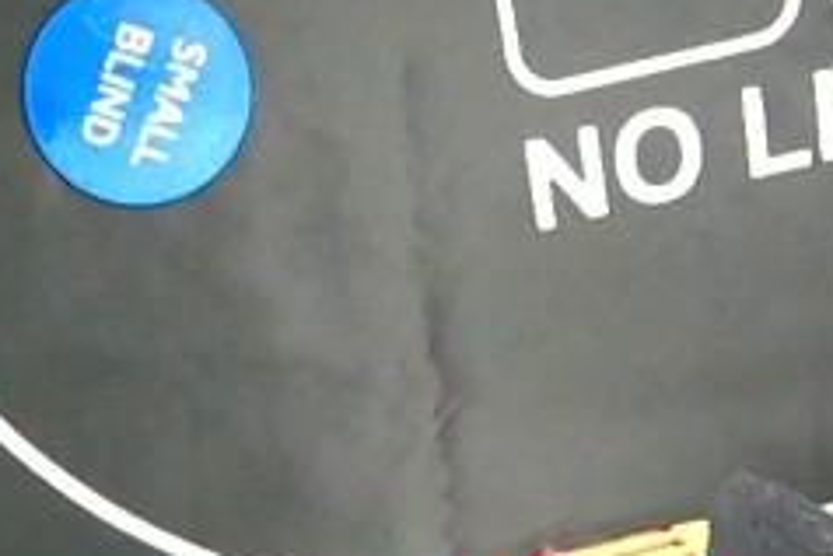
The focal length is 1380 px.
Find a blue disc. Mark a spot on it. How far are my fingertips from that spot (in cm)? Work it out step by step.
Where the fingertips would meet: pixel (306, 503), depth ≈ 14.9 cm
Blue disc: pixel (134, 78), depth ≈ 29.9 cm
Ahead = object depth - fingertip depth = 29.9 - 14.9 = 15.0 cm
Right of the fingertips ≈ -3.9 cm
Down from the fingertips ≈ -7.4 cm
Total distance = sqrt(ahead^2 + right^2 + down^2) = sqrt(15.0^2 + (-3.9)^2 + (-7.4)^2) = 17.2 cm
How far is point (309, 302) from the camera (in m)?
0.32
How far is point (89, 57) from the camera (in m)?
0.30
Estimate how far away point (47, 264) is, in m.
0.31
